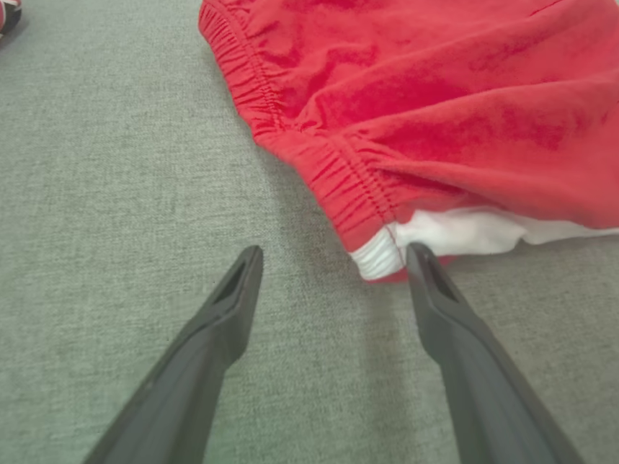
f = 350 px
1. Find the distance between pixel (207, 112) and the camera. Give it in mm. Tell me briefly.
In this image, the depth of pixel (207, 112) is roughly 171 mm.
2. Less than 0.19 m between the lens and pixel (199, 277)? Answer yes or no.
yes
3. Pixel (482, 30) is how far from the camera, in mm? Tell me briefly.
Pixel (482, 30) lies at roughly 170 mm from the camera.
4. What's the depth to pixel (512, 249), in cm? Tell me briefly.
The estimated depth of pixel (512, 249) from the camera is 14 cm.
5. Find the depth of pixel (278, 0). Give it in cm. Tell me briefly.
Measured from the camera, pixel (278, 0) is 17 cm away.
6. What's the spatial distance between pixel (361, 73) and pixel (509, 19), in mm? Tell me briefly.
The real-world distance between pixel (361, 73) and pixel (509, 19) is approximately 97 mm.
